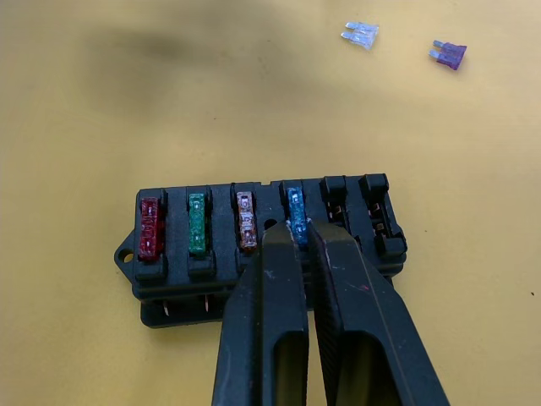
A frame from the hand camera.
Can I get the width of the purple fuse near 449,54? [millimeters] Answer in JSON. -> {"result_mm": 17}
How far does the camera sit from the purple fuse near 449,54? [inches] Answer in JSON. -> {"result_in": 7.3}
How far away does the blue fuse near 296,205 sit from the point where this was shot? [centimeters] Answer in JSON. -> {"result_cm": 11.4}
